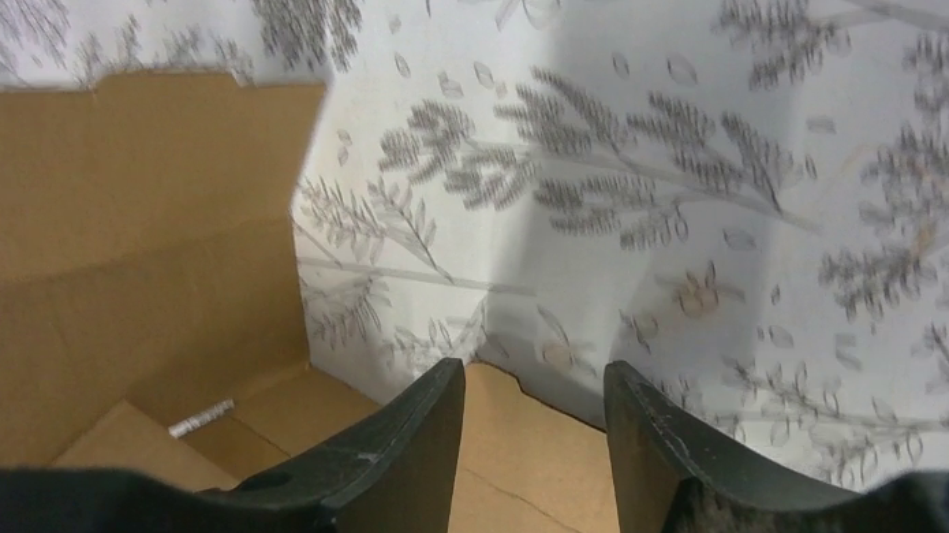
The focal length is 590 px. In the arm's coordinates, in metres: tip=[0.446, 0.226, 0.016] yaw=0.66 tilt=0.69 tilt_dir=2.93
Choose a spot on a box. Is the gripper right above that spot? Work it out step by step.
Box: at (127, 299)
Going straight down, the gripper lands at: (554, 353)
Offset right in the picture ≈ -0.096 m
Offset up in the picture ≈ 0.017 m
Picture right, in the arm's axes = (cos(yaw), sin(yaw)) = (cos(0.66), sin(0.66)) = (0.790, 0.613)
Picture up, in the arm's axes = (-sin(yaw), cos(yaw)) = (-0.613, 0.790)
Move = offset right * picture right + offset up * picture up = -0.096 * (0.790, 0.613) + 0.017 * (-0.613, 0.790) = (-0.086, -0.045) m
Goal = tip + move = (0.446, 0.226) + (-0.086, -0.045) = (0.360, 0.181) m
Distance to move = sqrt((-0.086)^2 + (-0.045)^2) = 0.097 m
Lined up (within 0.02 m)? 0.097 >= 0.02, so no
